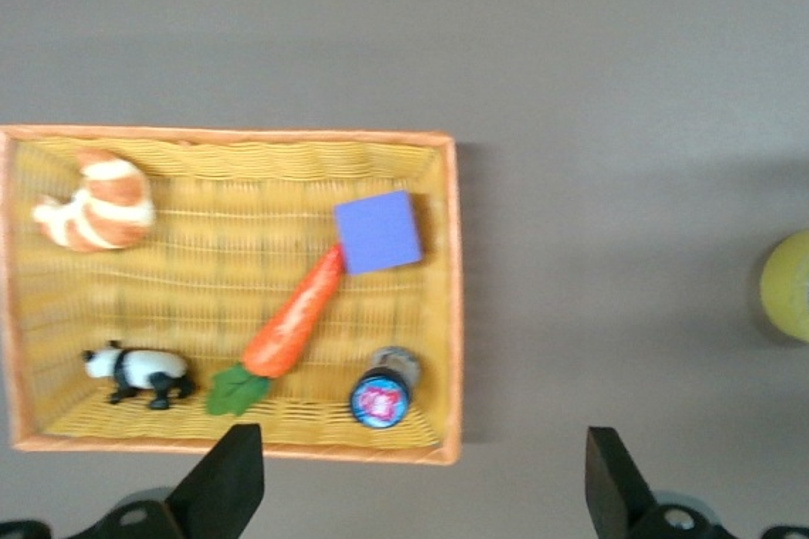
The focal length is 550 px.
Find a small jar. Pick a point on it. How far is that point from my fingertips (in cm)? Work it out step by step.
Where the fingertips would meet: at (424, 459), depth ≈ 16.4 cm
Small jar: at (383, 393), depth ≈ 43.8 cm
Forward = object depth - fingertip depth = 43.8 - 16.4 = 27.4 cm
Right of the fingertips ≈ -4.9 cm
Down from the fingertips ≈ 5.1 cm
Distance = √(forward² + right² + down²) = √(27.4² + (-4.9)² + 5.1²) = 28.3 cm
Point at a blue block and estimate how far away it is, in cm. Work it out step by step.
Position in the image: (379, 239)
Edges: (341, 240), (415, 224)
Size in pixels = √((415 - 341)² + (240 - 224)²) = 76 px
Physical size ≈ 6.2 cm
Depth = focal length · physical size / size in pixels = 550 · 6.2 / 76 = 44.9 cm
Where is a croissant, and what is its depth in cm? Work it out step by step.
Position in the image: (108, 216)
Edges: (68, 247), (134, 166)
Size in pixels = √((134 - 68)² + (247 - 166)²) = 104 px
Physical size ≈ 9.3 cm
Depth = focal length · physical size / size in pixels = 550 · 9.3 / 104 = 49.2 cm
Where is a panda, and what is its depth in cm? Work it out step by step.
Position in the image: (136, 369)
Edges: (85, 368), (193, 382)
Size in pixels = √((193 - 85)² + (382 - 368)²) = 109 px
Physical size ≈ 9.5 cm
Depth = focal length · physical size / size in pixels = 550 · 9.5 / 109 = 47.9 cm
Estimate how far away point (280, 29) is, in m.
0.513
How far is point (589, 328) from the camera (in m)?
0.527
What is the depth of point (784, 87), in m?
0.508
